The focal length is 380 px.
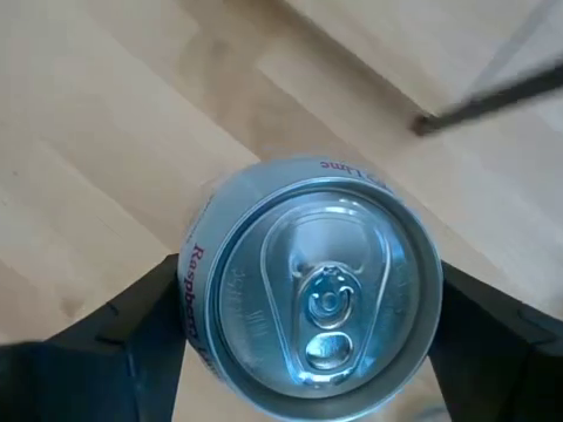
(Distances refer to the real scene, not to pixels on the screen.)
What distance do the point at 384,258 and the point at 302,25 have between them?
0.228m

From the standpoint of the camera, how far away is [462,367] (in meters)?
0.080

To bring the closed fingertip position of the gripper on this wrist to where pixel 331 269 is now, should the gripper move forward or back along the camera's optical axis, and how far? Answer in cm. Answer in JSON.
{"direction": "back", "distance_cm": 2.8}

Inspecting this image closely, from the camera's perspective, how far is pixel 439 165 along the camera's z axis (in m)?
0.264

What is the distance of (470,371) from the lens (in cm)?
7.7

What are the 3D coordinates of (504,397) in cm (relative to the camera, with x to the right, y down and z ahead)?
(4.0, 3.3, 6.8)

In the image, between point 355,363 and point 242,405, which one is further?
point 242,405

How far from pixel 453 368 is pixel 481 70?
190 mm

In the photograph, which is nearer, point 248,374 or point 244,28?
point 248,374

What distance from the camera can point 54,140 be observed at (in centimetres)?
28.5

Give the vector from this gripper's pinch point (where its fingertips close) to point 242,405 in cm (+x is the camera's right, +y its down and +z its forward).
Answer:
(-3.8, 12.7, 17.6)

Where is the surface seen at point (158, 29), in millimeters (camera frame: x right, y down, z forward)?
(-89, -131, 273)

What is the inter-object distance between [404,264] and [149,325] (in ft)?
0.177

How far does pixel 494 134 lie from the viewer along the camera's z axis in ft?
0.854

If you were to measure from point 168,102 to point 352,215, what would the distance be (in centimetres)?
23.1

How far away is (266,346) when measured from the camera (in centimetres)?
8.2

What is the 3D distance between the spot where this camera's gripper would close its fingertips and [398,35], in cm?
17.1

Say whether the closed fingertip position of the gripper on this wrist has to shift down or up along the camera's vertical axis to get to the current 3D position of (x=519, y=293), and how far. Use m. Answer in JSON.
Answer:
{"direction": "down", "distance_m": 0.038}

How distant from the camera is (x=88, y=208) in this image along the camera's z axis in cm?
28.6

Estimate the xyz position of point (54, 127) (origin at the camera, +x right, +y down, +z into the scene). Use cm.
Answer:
(-17.2, -6.3, 28.4)

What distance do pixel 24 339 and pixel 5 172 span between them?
0.133m

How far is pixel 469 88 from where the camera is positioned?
217 millimetres

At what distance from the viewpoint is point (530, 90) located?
135 millimetres

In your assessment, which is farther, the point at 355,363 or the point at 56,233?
the point at 56,233
